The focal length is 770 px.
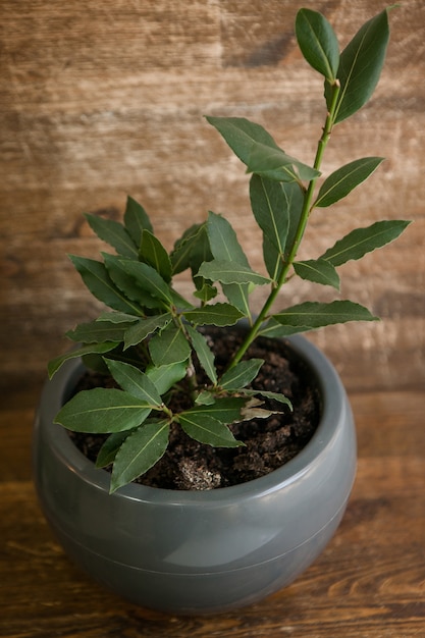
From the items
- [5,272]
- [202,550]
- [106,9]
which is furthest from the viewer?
[5,272]

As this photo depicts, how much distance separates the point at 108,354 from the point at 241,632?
1.13 feet

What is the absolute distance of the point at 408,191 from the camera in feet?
3.40

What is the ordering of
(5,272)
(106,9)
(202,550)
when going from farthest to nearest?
1. (5,272)
2. (106,9)
3. (202,550)

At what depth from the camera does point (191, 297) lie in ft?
3.64

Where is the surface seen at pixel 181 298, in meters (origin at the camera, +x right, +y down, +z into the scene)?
(-0.03, -0.02, 0.77)

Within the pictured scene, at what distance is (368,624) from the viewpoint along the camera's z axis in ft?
2.82

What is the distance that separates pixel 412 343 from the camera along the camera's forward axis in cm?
117

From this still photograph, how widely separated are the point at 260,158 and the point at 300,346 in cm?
34

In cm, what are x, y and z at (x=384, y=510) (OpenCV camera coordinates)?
(22, 24, 99)

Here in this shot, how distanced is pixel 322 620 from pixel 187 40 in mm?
686

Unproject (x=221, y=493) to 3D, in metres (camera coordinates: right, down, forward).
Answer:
(0.01, 0.16, 0.71)

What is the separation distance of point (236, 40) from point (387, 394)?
0.56 meters

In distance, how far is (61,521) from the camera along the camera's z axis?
2.49 feet

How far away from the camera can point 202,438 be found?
0.71 metres

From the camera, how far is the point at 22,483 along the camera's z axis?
1.03 m

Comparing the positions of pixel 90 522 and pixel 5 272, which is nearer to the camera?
pixel 90 522

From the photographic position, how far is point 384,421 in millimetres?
1118

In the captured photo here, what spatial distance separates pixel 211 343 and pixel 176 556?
27 cm

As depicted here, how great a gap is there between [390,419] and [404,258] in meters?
0.23

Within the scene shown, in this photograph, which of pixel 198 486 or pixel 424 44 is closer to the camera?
pixel 198 486

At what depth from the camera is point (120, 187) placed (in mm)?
1013

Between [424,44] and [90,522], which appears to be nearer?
[90,522]
